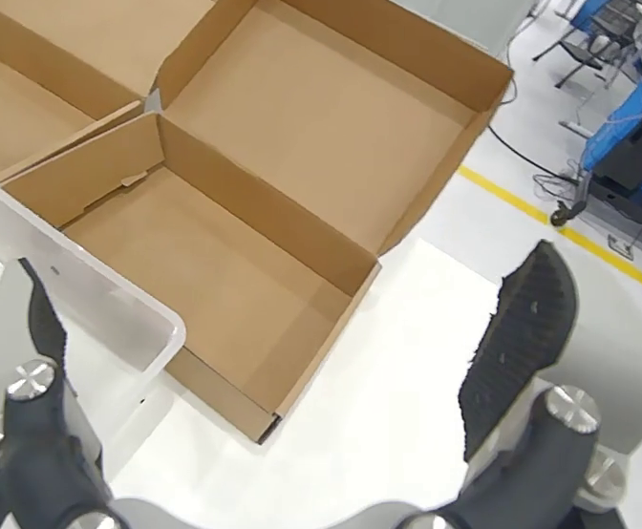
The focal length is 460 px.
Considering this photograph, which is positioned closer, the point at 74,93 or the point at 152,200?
the point at 152,200

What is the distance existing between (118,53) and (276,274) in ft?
1.137

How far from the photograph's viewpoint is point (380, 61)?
1.685 ft

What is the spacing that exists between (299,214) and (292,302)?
0.313 ft

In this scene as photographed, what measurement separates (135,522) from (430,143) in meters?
0.496

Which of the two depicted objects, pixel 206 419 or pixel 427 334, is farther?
pixel 427 334

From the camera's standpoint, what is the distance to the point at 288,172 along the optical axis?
0.495 m

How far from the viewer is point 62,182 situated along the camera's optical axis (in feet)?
1.416

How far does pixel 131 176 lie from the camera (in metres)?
0.505

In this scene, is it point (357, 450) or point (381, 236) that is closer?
point (357, 450)

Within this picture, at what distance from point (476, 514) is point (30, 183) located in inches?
18.15

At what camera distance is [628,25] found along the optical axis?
10.456 feet

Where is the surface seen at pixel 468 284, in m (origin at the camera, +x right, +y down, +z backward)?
(0.185, 0.024, -0.599)

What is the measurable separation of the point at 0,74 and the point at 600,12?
4.036 meters

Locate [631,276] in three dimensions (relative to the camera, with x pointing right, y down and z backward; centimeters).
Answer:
(129.2, 4.9, -195.8)

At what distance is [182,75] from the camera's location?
498mm

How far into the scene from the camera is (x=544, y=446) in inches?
2.97

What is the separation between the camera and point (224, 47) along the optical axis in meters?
0.513

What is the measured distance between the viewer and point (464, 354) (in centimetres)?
53.0

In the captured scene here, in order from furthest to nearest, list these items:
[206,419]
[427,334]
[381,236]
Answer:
[427,334] > [381,236] > [206,419]

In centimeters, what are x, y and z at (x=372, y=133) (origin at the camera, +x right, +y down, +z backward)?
(5.4, -14.6, -50.3)

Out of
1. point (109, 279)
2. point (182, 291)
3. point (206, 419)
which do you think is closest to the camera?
point (109, 279)

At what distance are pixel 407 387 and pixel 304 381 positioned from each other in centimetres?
15.7
